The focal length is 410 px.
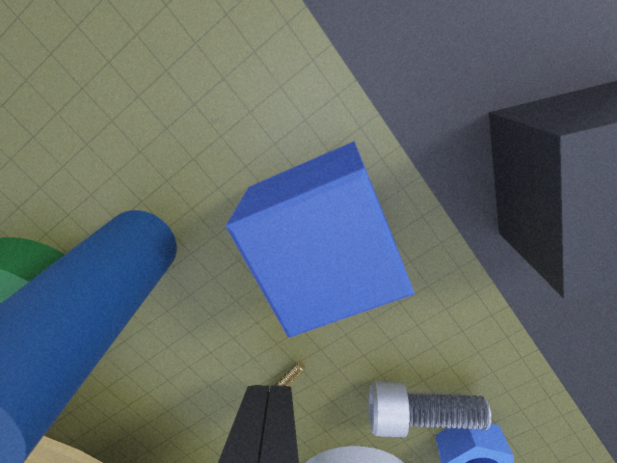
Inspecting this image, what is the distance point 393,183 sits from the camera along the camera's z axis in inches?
5.04

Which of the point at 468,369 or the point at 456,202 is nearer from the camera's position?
the point at 456,202

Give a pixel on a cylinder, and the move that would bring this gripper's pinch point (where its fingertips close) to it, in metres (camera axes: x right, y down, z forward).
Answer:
(72, 322), offset (-0.036, -0.039, -0.058)

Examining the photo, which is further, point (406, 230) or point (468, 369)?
point (468, 369)

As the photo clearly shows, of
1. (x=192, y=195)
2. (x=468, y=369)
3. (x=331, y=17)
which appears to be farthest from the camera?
(x=468, y=369)

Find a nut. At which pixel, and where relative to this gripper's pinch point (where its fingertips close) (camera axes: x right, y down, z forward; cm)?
(473, 446), offset (7.5, 2.2, 0.9)

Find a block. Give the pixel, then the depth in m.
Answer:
(319, 242), 0.098 m

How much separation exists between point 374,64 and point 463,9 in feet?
0.087

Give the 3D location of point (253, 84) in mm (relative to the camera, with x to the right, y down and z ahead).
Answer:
(-16, -42, 118)

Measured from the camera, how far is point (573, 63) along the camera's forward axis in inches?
4.45

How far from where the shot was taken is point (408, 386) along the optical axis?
159 millimetres

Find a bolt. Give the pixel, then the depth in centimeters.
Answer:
(422, 410), 14.7 centimeters

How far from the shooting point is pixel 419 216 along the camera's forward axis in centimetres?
13.2

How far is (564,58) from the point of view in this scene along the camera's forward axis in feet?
0.369

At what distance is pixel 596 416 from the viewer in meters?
0.162

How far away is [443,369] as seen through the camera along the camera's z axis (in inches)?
6.12

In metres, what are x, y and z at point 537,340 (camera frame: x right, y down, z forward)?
(0.083, 0.040, 0.149)

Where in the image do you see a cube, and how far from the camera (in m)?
(560, 186), 0.087 m

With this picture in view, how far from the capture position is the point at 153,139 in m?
0.125

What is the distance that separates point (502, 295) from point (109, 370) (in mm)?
151

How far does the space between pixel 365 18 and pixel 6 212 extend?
13.0cm

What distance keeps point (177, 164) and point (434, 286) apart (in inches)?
3.72
